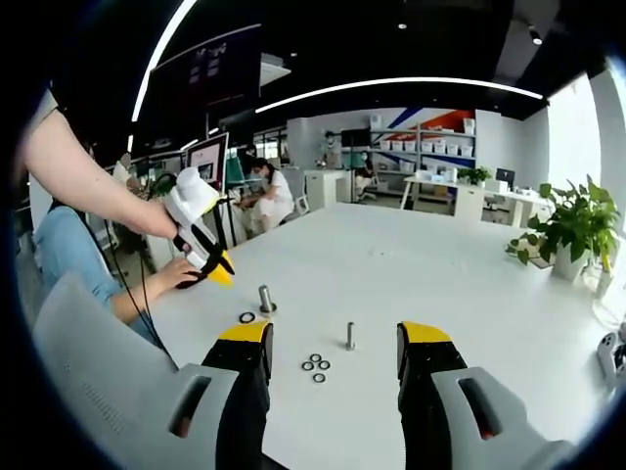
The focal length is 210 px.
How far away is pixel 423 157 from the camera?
4.704 metres

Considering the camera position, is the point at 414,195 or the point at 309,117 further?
the point at 309,117

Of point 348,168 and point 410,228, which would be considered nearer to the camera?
point 410,228

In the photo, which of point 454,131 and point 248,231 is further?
point 454,131

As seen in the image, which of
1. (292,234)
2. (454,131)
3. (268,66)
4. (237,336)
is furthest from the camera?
(454,131)

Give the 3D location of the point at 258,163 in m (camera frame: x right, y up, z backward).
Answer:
(-0.850, 0.828, -2.260)

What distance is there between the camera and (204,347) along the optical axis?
0.291 metres

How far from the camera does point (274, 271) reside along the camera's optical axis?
562mm

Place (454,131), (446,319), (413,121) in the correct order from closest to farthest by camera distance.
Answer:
(446,319) → (454,131) → (413,121)

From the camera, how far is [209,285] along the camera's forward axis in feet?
1.590

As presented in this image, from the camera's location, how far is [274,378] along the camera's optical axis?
0.827 ft

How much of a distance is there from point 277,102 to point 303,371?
5.274 meters

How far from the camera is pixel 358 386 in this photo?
24.0 centimetres

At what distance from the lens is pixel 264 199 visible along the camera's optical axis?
7.521ft

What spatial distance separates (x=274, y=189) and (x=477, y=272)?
222.5 centimetres

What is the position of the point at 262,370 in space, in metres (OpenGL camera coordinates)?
(-0.028, -0.058, -0.069)

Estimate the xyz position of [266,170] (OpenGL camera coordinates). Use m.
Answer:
(-0.760, 0.738, -2.314)

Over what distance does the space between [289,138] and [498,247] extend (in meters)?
6.588

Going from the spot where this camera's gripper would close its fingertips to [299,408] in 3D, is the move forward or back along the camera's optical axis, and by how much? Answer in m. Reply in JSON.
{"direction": "forward", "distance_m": 0.076}

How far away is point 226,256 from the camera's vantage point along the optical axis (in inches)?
14.31

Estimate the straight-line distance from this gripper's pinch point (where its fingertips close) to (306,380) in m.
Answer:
0.214

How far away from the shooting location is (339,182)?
4139 millimetres

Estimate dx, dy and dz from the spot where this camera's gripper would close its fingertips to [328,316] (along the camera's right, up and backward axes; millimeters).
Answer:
(-15, -115, -265)

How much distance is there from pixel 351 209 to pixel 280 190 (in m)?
1.429

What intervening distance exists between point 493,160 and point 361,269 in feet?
17.383

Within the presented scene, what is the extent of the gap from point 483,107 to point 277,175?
5280mm

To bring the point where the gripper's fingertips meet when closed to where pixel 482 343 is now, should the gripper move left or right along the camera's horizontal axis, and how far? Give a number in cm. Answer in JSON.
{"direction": "right", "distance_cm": 27.5}
